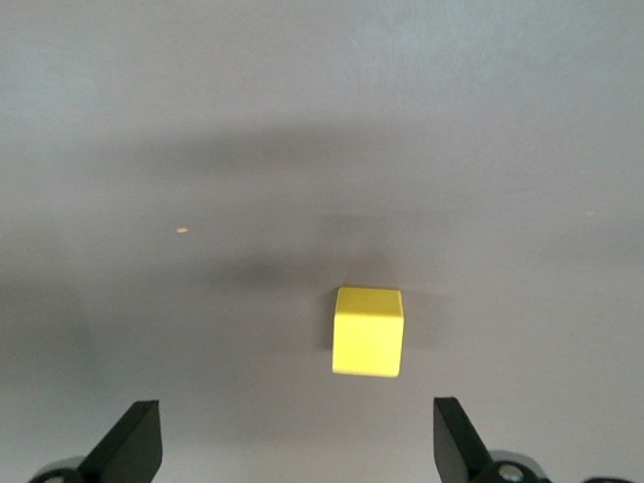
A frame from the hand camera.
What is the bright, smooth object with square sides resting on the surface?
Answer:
It is a yellow block.
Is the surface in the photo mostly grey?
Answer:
Yes, mostly grey.
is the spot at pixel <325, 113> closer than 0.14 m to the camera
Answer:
Nope.
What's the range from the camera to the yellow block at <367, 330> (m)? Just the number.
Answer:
0.328
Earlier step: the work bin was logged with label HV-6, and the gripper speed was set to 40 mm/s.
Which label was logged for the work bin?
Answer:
HV-6
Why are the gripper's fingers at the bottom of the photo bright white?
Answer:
They aren't white; the gripper's fingers are black.
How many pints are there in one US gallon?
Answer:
Eight pints
